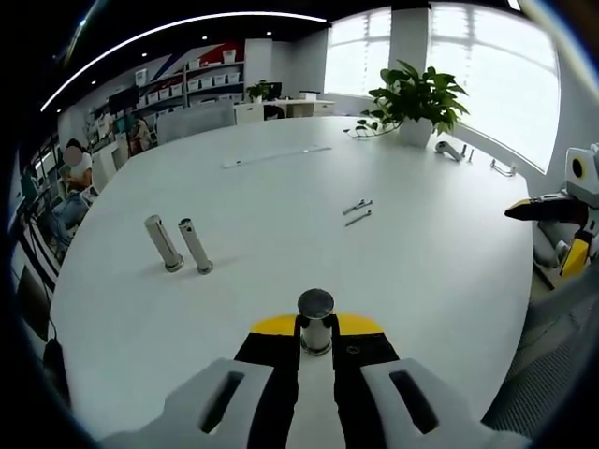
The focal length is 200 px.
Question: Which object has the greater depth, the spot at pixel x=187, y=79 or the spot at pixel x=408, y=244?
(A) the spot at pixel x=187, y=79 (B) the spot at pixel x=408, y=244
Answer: (A) the spot at pixel x=187, y=79

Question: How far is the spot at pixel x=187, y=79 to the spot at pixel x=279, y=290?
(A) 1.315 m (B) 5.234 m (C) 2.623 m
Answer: (B) 5.234 m

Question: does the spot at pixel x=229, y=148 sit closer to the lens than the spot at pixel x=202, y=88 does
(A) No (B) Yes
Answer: (B) Yes

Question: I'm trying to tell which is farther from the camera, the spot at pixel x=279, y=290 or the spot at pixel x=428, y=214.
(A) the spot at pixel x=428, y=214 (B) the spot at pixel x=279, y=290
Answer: (A) the spot at pixel x=428, y=214

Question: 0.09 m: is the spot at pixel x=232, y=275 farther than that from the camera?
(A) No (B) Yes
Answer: (B) Yes

